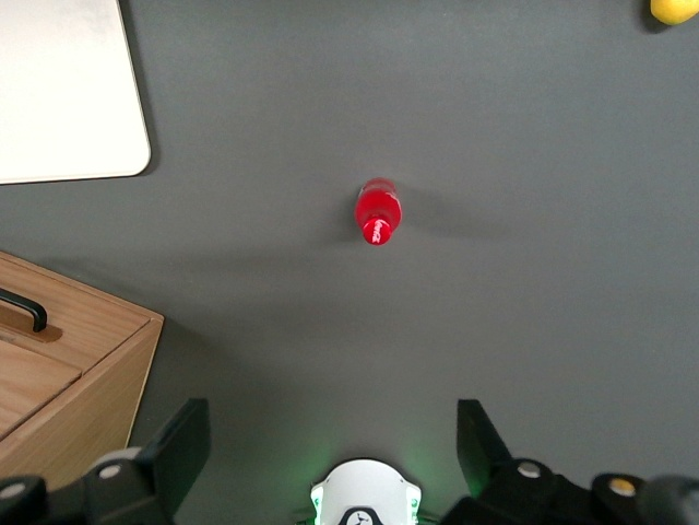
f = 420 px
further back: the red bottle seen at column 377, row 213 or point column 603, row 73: Point column 603, row 73
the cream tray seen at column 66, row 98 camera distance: 21.7 in
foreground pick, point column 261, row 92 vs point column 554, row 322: Point column 261, row 92
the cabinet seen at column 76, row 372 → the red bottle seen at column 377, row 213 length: 15.5 in
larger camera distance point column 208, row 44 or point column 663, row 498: Point column 208, row 44
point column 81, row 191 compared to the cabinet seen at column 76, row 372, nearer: The cabinet seen at column 76, row 372
